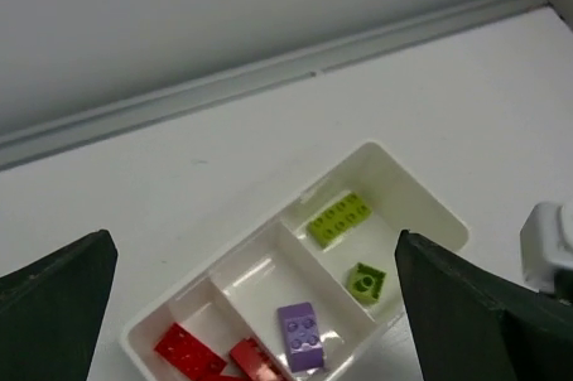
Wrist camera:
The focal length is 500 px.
<question>Which way in the image, up or down, should the robot move the green lego at [348, 212] to put it at the purple lego at [298, 318]?</question>
<answer>down</answer>
<question>Seen in this image, does the gripper lie right or left of the green lego at [348, 212]?</question>
<answer>left</answer>
<question>if the purple lego at [298, 318] stays where it is, does the gripper have to go left to line up with it?</question>
<answer>no</answer>
